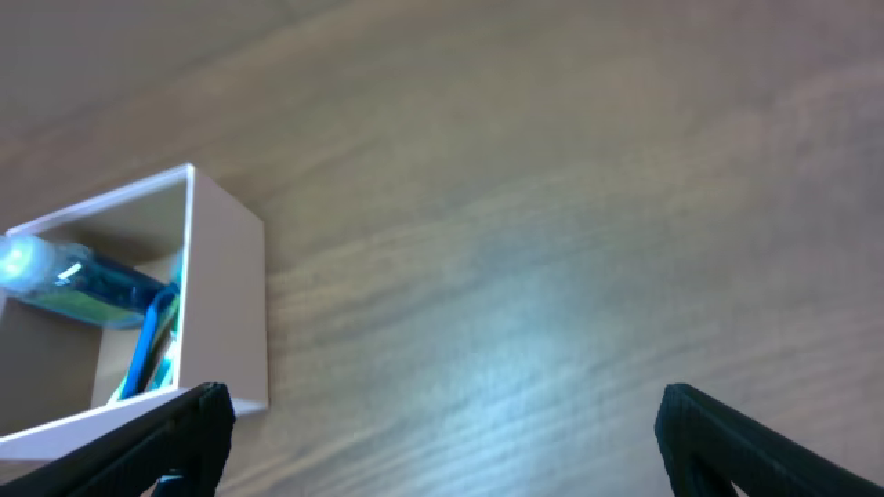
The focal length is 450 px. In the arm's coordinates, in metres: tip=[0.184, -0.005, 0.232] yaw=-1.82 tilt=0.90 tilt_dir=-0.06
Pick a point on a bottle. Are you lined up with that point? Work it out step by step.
Bottle: pixel (62, 278)
Where the gripper would land if lowered straight down: (519, 446)
Gap right in the image ≈ -0.345 m
Gap up in the image ≈ 0.120 m
Image right, in the arm's axes = (cos(yaw), sin(yaw)) = (cos(-1.82), sin(-1.82)) = (-0.247, -0.969)
Image up, in the arm's axes = (-sin(yaw), cos(yaw)) = (0.969, -0.247)
Move = gap right × image right + gap up × image up = -0.345 × (-0.247, -0.969) + 0.120 × (0.969, -0.247) = (0.201, 0.305) m
Target = tip + move = (0.184, -0.005) + (0.201, 0.305) = (0.385, 0.300) m
Length of the move = √(0.201² + 0.305²) = 0.365 m
Lined up (within 0.02 m)? 0.365 ≥ 0.02, so no
